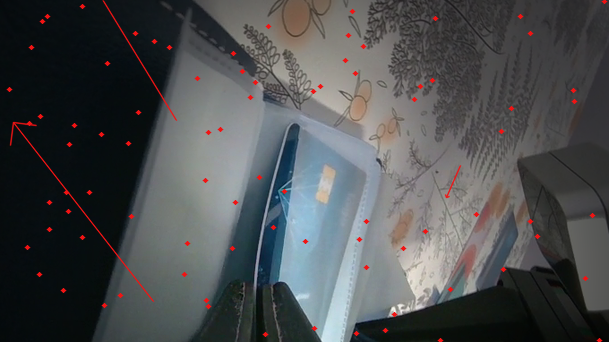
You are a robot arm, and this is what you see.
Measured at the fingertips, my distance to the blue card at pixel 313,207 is 4.4 cm.
